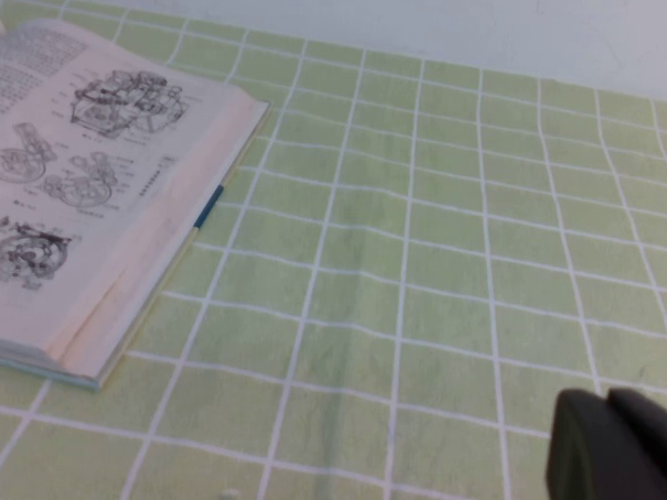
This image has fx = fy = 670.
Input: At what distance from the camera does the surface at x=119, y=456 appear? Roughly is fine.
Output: Its depth is about 26 cm.
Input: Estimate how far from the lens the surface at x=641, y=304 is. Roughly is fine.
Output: The surface at x=641, y=304 sits about 38 cm away.
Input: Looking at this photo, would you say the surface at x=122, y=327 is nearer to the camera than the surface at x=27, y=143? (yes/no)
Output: yes
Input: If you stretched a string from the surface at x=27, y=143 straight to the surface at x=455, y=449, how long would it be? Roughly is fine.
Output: Best guess: 28 cm.
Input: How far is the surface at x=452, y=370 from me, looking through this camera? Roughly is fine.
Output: The camera is 32 cm from the surface at x=452, y=370.
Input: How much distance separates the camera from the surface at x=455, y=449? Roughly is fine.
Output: It's 29 cm away.
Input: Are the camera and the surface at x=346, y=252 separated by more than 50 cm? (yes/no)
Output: no
